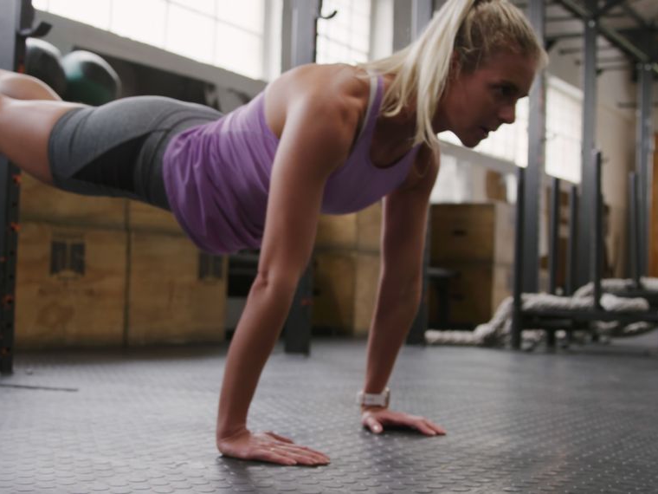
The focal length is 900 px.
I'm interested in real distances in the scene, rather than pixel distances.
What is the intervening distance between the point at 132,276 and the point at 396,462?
110 inches

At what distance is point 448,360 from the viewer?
12.8 feet

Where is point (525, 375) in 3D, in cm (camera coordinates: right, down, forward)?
(71, 46, 327)

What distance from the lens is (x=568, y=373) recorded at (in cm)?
344

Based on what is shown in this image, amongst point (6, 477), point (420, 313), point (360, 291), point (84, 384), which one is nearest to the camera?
point (6, 477)

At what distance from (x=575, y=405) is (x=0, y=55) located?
1894mm

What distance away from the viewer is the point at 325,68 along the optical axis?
1432 mm

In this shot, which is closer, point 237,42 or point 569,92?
point 237,42

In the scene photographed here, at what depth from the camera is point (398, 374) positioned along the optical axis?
3104mm

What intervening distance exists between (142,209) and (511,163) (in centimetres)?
558

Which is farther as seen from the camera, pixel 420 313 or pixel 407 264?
pixel 420 313

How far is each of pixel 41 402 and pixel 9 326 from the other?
702mm

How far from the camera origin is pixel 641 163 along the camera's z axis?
25.4ft

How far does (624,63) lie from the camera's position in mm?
11201

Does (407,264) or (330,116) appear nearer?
(330,116)

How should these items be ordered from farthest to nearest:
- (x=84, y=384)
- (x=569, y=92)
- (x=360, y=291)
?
(x=569, y=92), (x=360, y=291), (x=84, y=384)

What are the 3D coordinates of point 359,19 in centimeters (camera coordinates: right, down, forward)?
(23, -170, 675)

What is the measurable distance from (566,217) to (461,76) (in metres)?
8.37

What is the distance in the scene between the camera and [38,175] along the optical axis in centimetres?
165

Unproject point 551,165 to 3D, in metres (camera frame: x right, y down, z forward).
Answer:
(2.56, -0.93, 10.43)

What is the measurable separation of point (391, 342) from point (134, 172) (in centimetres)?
59

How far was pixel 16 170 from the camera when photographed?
2.68 metres

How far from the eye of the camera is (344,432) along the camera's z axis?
1712mm
